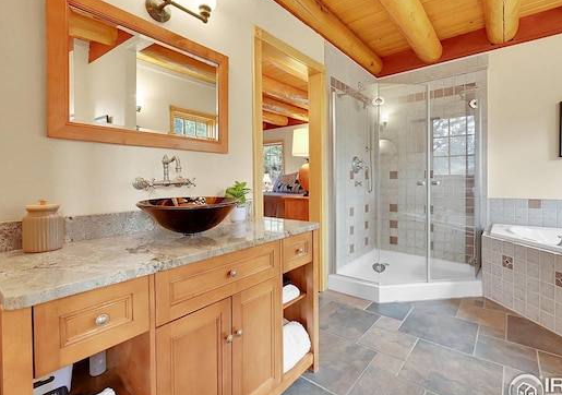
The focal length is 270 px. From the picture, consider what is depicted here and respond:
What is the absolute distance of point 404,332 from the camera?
6.23ft

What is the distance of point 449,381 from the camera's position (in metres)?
1.42

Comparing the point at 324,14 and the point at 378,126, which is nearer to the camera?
the point at 324,14

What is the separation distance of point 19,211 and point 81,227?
20cm

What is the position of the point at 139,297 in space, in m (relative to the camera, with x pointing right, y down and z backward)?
(-0.42, 0.30, -0.82)

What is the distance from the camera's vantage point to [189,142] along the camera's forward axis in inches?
61.0

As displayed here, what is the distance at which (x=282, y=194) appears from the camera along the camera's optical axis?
3663 millimetres

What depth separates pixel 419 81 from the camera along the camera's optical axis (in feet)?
10.1

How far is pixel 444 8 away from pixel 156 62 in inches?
99.4

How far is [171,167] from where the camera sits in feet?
4.93

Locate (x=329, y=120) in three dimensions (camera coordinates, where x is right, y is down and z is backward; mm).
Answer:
(496, -780, -2686)

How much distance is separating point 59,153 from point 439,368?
2.21 meters

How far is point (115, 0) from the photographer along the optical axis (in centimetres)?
128

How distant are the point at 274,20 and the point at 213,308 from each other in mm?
2062

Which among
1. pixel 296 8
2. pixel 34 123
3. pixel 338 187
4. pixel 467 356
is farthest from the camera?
pixel 338 187

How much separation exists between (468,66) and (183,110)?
3034mm

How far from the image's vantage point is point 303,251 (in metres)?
1.44

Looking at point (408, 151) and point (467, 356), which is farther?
point (408, 151)

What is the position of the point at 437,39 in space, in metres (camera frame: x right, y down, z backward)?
(1.62, -1.63, -2.68)

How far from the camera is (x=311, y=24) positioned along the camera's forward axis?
2348 millimetres

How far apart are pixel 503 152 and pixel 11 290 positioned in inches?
143

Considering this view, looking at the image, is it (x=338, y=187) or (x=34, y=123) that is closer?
(x=34, y=123)

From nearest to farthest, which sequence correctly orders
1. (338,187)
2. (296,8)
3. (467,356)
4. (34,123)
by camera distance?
1. (34,123)
2. (467,356)
3. (296,8)
4. (338,187)
